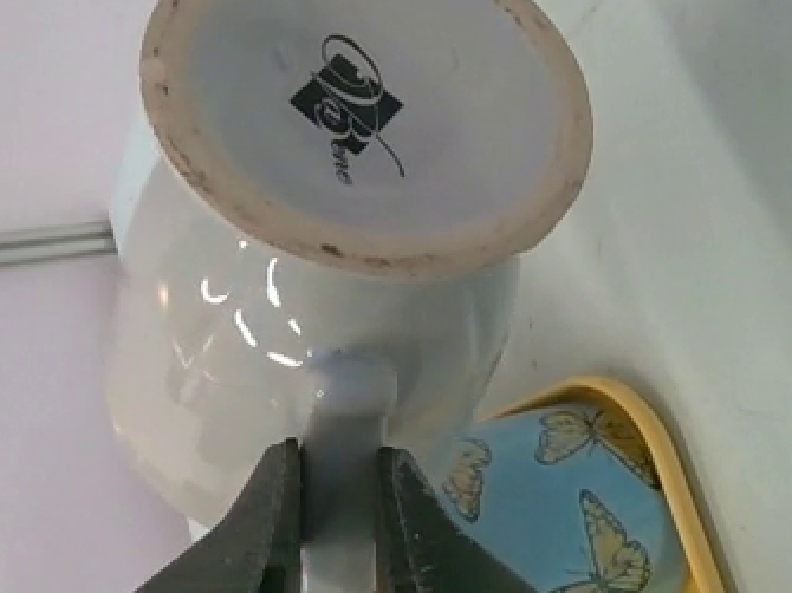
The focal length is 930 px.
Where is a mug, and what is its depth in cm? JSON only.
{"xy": [369, 114], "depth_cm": 13.4}
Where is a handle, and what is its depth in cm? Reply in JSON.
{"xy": [353, 388], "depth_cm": 13.5}
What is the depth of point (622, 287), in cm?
31.5
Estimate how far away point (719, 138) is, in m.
0.268
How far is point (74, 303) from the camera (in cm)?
101.7
